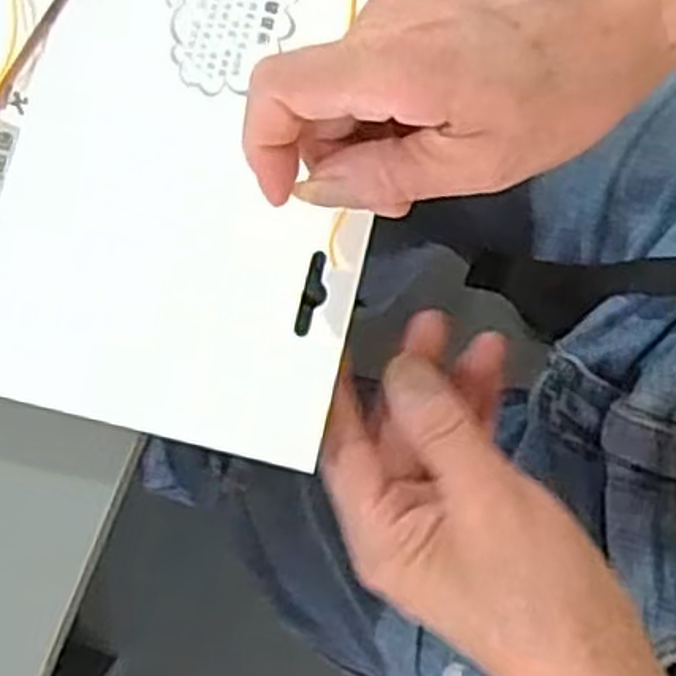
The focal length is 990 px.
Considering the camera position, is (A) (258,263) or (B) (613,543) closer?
(A) (258,263)

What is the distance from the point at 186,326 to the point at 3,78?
11.3cm

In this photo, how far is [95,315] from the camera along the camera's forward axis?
347mm

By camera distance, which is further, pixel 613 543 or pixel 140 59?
pixel 613 543

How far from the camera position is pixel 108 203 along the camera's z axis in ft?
1.145

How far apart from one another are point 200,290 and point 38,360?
0.198 ft

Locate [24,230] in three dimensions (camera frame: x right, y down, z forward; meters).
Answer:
(-0.111, -0.039, 0.346)

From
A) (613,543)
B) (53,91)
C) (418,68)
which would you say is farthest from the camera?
(613,543)

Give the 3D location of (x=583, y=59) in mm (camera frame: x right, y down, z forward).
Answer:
(71, -81, 279)

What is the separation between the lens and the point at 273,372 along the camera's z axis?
347 mm

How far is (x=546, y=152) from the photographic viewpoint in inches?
11.43

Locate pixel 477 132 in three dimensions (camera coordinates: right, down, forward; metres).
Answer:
(0.041, -0.061, 0.287)

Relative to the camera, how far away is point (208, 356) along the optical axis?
1.141 feet

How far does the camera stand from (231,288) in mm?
350

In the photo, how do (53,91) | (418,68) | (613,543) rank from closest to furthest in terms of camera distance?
(418,68) → (53,91) → (613,543)

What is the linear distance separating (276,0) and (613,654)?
9.84 inches

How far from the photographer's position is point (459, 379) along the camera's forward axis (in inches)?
14.86

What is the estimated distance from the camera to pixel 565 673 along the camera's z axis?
324 mm

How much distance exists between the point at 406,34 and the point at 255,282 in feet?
0.373

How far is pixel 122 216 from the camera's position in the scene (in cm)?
35.0

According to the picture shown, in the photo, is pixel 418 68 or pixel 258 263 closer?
pixel 418 68

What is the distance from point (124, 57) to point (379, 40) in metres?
0.120
